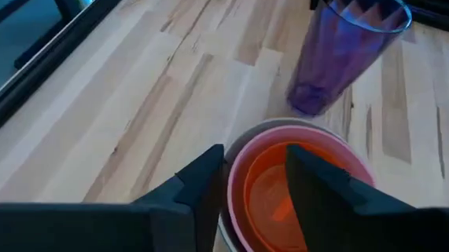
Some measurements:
Lateral offset direction of the pink bowl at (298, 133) relative to the TCP: left or right?
right
How deep is the pink bowl relative to the fingertips, in the gripper's pointing direction, in cm? Digits only.
16.1
